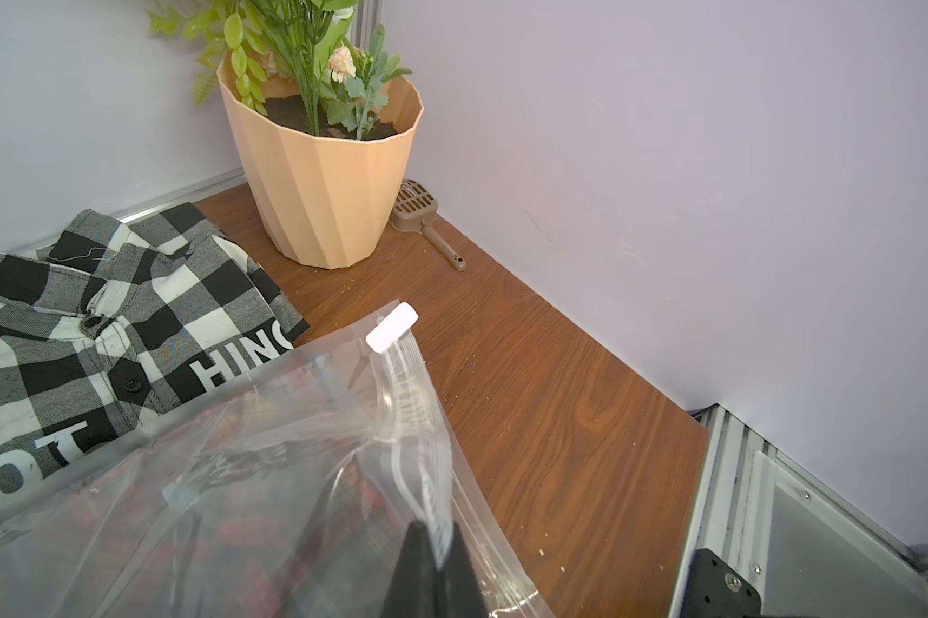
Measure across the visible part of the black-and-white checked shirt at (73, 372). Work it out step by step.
Real size ≈ 18.6 cm
Opposite edges: (8, 254), (110, 440)
Size in pixels = sqrt((110 - 8)^2 + (440 - 254)^2) = 212 px
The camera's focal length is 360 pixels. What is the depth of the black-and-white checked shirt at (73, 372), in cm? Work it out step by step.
Distance = focal length * real size / size in pixels = 360 * 18.6 / 212 = 31.6 cm
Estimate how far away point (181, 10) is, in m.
0.360
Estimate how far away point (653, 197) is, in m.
0.417
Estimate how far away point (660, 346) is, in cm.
50.3
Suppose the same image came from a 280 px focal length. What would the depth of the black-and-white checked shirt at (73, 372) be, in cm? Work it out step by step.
Distance = focal length * real size / size in pixels = 280 * 18.6 / 212 = 24.6 cm
